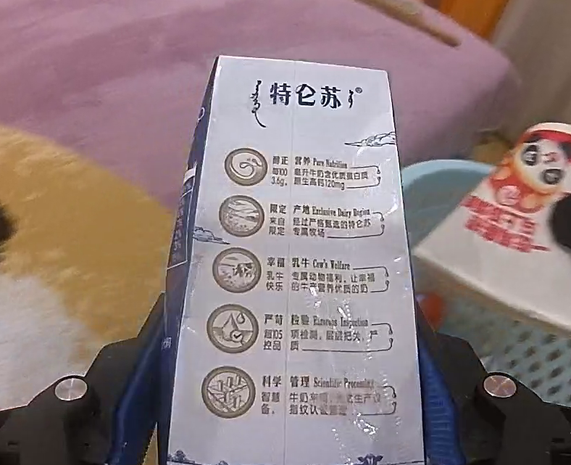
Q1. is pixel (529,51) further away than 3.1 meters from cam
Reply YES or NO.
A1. NO

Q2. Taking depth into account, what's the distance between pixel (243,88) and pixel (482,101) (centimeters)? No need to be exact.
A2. 100 centimeters or so.

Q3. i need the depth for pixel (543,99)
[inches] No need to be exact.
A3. Roughly 60 inches.

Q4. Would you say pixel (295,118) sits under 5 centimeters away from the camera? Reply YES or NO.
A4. NO

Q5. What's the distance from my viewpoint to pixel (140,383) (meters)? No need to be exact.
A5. Roughly 0.08 meters.

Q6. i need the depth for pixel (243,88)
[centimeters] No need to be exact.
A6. The camera is 12 centimeters from pixel (243,88).

